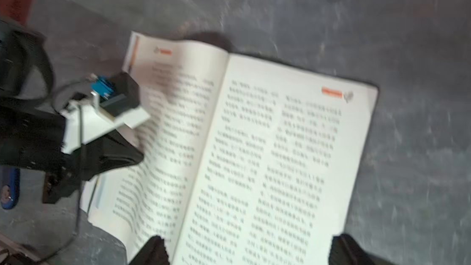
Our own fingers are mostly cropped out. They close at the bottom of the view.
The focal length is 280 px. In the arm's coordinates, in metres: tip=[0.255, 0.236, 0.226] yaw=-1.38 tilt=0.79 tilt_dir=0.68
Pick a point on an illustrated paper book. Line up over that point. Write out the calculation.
Illustrated paper book: pixel (252, 138)
Going straight down, the gripper lands at: (338, 190)
Gap right in the picture ≈ -0.092 m
Gap up in the picture ≈ 0.049 m
Picture right, in the arm's axes = (cos(yaw), sin(yaw)) = (cos(-1.38), sin(-1.38)) = (0.190, -0.982)
Picture up, in the arm's axes = (-sin(yaw), cos(yaw)) = (0.982, 0.190)
Move = gap right × picture right + gap up × picture up = -0.092 × (0.190, -0.982) + 0.049 × (0.982, 0.190) = (0.031, 0.100) m
Goal = tip + move = (0.255, 0.236) + (0.031, 0.100) = (0.286, 0.336) m
Length of the move = √(0.031² + 0.100²) = 0.105 m
Lined up before the move (within 0.02 m)? 0.105 ≥ 0.02, so no
